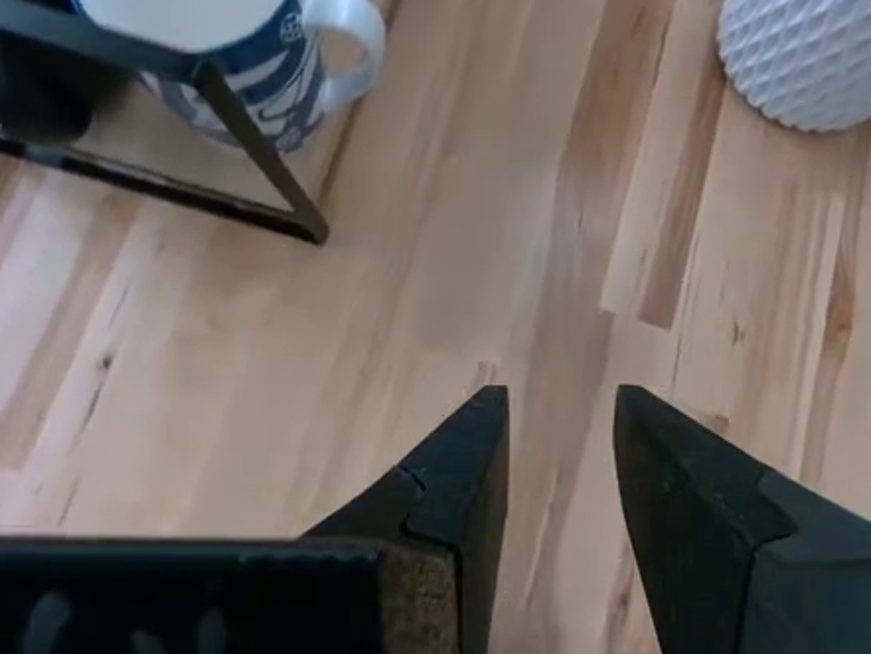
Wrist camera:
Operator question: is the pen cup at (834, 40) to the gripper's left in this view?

no

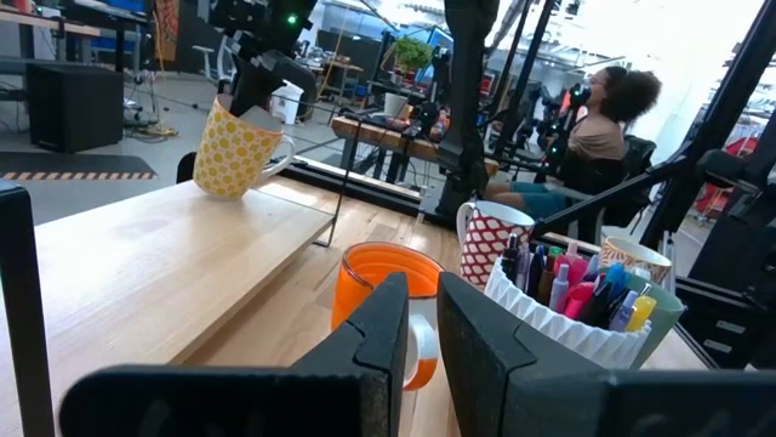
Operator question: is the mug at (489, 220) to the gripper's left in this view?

no

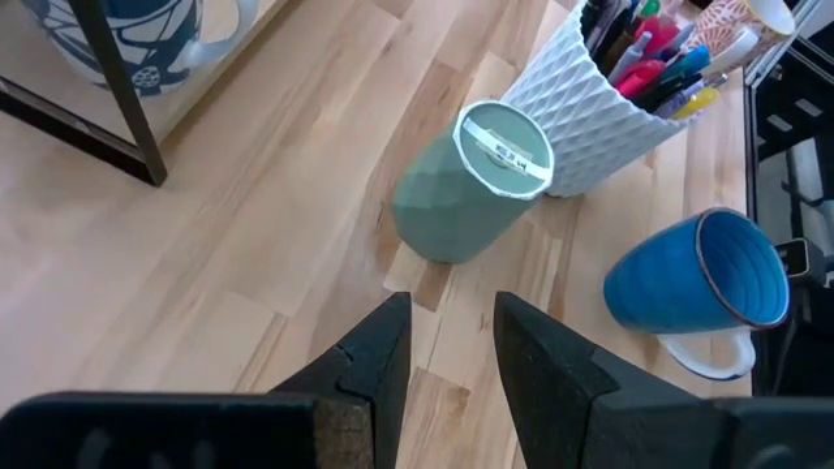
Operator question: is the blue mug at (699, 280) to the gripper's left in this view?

no

